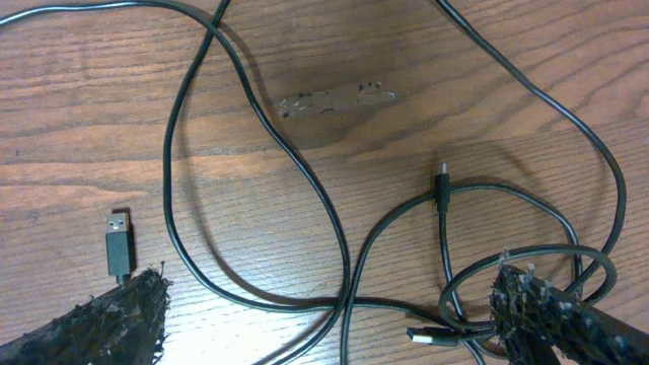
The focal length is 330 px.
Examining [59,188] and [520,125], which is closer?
[59,188]

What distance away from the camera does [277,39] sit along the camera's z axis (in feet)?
0.76

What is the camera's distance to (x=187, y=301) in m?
0.22

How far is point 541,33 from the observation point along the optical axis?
24.7 centimetres

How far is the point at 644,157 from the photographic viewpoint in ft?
0.81

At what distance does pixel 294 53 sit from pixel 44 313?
0.24m

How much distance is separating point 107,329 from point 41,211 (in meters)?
0.20

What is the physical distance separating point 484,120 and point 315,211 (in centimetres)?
14.0

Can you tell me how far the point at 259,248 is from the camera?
22.2 centimetres

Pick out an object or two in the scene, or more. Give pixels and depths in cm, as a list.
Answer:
- USB plug (120,243): 21.2 cm

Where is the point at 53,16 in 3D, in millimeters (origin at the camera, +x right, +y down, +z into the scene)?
(-183, -112, 222)

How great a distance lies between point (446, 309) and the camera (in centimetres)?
20.7

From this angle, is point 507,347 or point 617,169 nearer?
point 507,347

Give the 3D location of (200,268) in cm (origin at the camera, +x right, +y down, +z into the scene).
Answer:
(-8.1, 5.8, 21.9)

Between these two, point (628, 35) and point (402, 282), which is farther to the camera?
point (628, 35)

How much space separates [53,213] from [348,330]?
0.21 meters

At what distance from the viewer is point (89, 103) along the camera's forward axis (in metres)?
0.22

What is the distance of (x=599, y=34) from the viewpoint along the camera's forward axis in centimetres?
25.0
